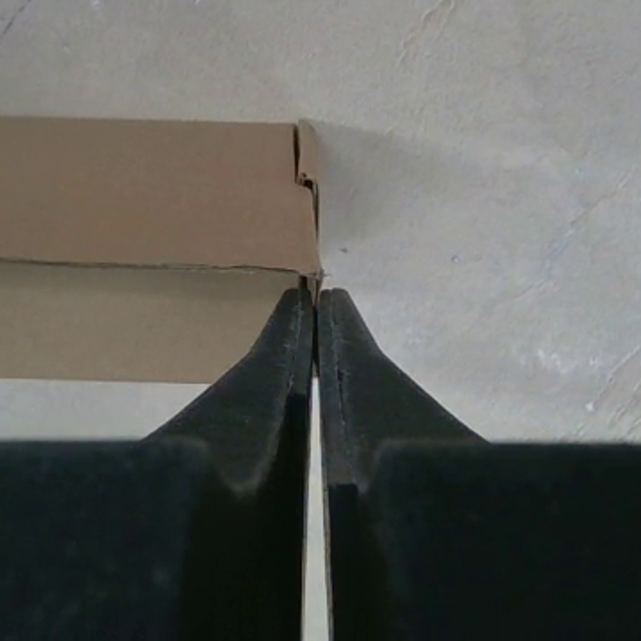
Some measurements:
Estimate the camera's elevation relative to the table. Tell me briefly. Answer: It's 265 mm up.
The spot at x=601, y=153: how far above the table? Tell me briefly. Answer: It's 0 mm up.
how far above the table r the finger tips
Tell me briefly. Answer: The tips are 123 mm up.
